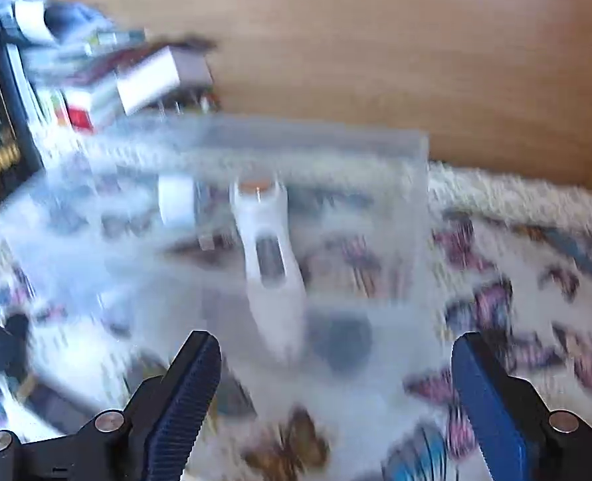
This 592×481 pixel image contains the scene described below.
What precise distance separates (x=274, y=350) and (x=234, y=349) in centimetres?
2.4

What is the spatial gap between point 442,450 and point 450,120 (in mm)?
310

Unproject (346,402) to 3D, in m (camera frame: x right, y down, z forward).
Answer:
(0.025, 0.086, 0.203)

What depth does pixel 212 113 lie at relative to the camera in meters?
0.394

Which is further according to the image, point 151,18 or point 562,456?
point 151,18

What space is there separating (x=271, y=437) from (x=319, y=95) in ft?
1.067

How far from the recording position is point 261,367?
8.68 inches

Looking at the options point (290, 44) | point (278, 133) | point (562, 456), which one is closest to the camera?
point (562, 456)

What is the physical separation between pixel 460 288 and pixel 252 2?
12.73 inches

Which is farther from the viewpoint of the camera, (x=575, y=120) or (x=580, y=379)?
(x=575, y=120)

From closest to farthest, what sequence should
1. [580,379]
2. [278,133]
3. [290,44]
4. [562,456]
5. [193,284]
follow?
[562,456] < [580,379] < [193,284] < [278,133] < [290,44]

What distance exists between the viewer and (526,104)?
33.6cm

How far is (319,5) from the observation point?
341mm

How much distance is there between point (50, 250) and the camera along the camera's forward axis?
0.678 feet

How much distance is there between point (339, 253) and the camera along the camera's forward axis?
0.291 m

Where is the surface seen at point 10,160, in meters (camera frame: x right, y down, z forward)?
(-0.292, -0.079, 0.337)

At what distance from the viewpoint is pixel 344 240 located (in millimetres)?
301

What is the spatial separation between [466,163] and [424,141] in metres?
0.160

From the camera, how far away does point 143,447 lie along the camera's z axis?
6.8cm

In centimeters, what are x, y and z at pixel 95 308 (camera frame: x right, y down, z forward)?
(-13.7, 4.6, 25.3)

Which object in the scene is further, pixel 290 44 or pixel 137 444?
pixel 290 44

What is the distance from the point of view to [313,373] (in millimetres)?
218

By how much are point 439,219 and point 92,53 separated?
349 millimetres
